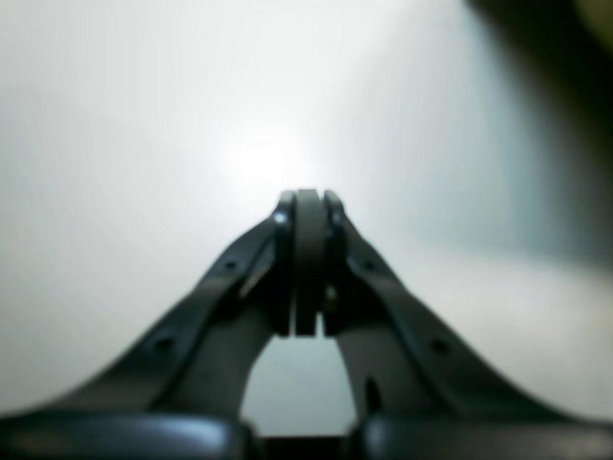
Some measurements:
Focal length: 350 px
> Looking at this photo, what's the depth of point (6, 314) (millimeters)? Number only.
238
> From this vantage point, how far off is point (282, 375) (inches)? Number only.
7.9
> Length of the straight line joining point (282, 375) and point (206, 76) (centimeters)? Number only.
28.9
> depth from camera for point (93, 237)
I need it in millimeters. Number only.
261
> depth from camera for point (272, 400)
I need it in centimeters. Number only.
19.6
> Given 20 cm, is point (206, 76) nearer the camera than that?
Nope.
